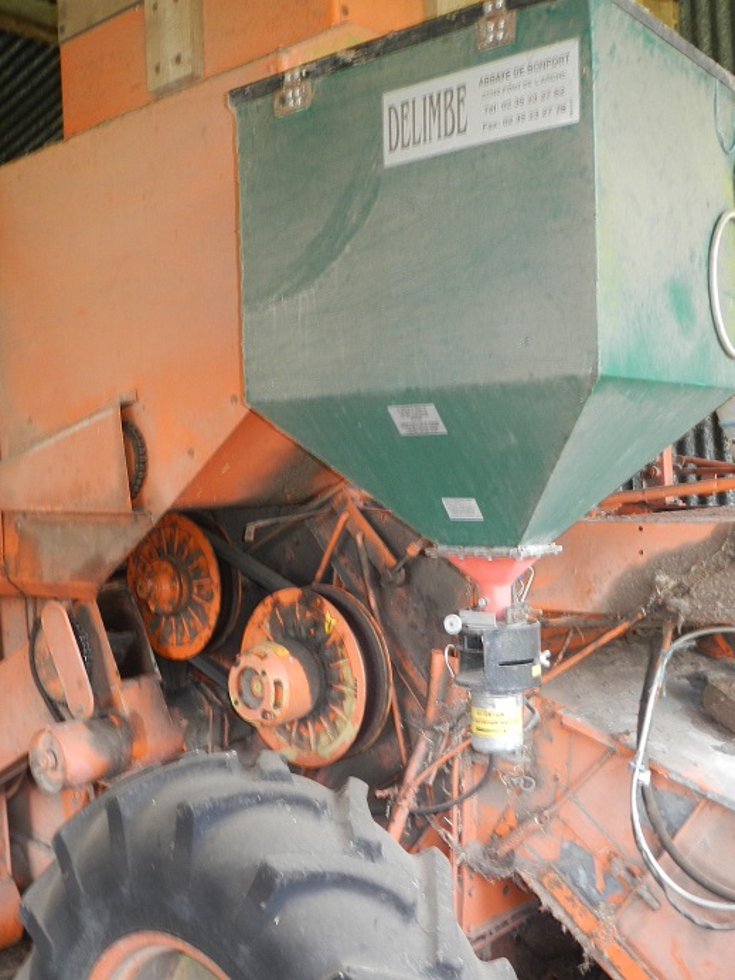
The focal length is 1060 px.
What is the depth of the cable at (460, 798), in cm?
186.0
